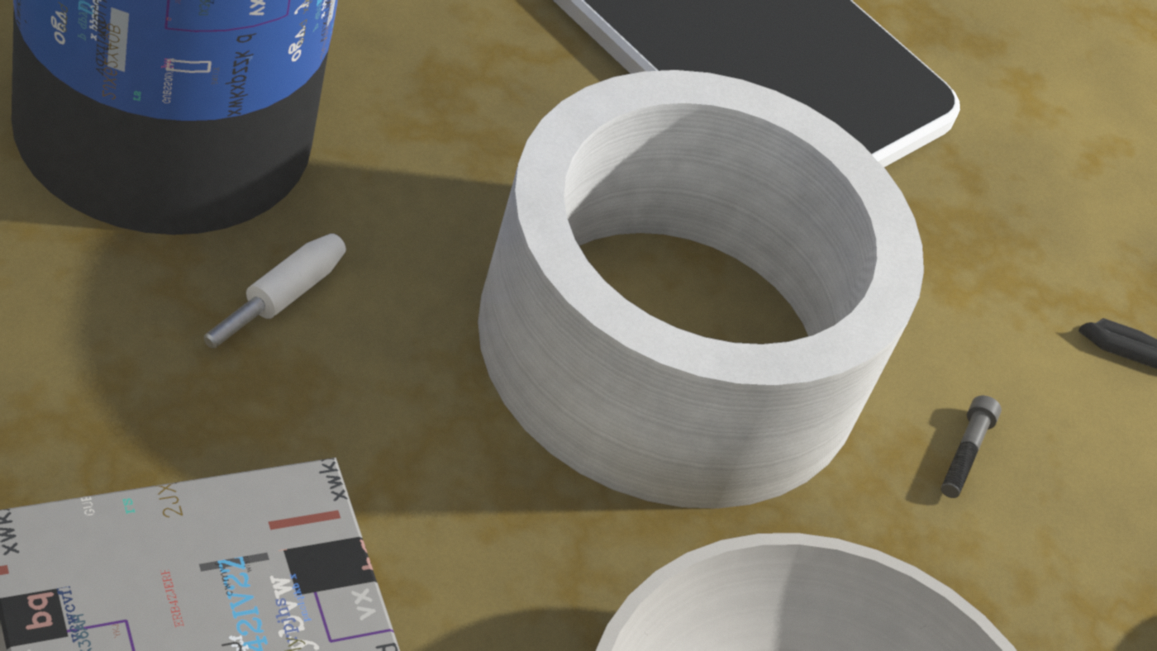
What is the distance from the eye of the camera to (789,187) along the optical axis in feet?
1.742

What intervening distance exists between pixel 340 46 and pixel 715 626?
203mm

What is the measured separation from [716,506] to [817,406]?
1.52 inches

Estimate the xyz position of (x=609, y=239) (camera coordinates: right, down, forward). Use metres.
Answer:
(0.008, -0.023, 0.551)

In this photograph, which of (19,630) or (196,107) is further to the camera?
(196,107)

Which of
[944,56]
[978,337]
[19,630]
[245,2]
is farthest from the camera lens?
[944,56]

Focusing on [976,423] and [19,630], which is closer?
[19,630]

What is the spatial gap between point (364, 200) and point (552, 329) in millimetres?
86

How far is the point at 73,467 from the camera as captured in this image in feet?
1.543

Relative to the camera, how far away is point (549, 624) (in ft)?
1.546

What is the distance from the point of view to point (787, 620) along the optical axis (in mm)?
473

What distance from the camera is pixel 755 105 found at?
0.524 m

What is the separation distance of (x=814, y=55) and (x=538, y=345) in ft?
0.532

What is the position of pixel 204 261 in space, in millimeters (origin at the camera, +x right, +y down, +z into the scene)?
(-91, -16, 516)

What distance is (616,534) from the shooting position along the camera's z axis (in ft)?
1.610

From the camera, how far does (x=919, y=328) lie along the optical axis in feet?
1.819

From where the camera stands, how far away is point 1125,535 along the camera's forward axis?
0.524 metres
